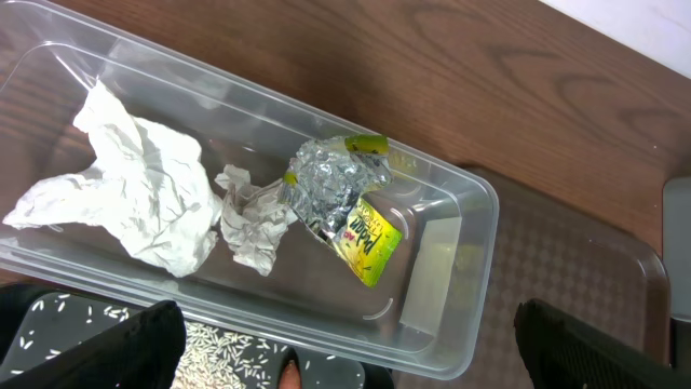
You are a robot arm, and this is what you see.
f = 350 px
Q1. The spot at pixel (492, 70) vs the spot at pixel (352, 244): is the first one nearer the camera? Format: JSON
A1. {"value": false}

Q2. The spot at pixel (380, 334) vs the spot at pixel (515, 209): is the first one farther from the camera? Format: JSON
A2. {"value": false}

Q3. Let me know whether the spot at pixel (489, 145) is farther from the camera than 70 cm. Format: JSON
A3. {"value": false}

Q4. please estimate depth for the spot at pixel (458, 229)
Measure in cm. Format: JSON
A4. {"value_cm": 26.7}

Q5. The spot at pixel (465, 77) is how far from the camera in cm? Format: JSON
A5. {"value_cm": 38.0}

